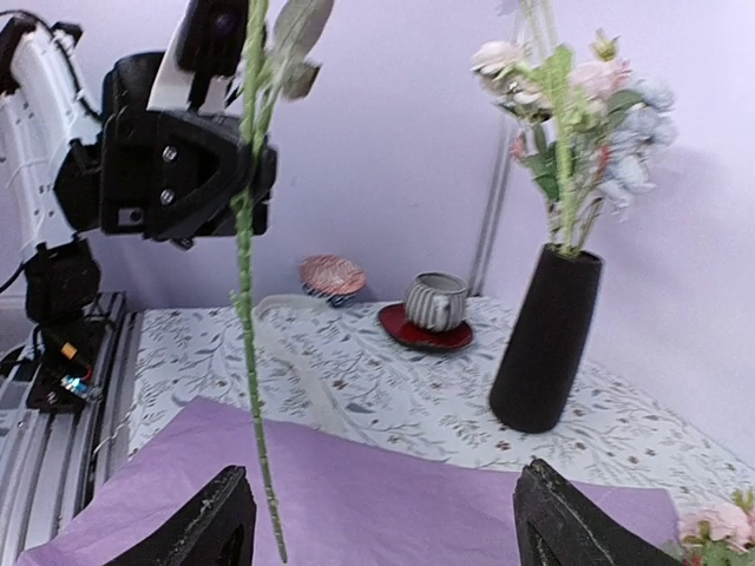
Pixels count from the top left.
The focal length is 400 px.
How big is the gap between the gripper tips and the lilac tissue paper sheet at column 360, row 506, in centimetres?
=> about 25.6 cm
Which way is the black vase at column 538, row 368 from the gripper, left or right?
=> right
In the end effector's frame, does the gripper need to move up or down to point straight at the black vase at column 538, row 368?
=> down
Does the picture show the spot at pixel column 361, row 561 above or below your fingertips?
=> below
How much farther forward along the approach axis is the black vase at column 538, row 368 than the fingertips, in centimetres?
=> about 26.3 cm
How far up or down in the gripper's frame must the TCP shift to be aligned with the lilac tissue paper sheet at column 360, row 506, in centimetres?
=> down 21.8 cm
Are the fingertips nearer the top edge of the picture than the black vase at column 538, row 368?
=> no
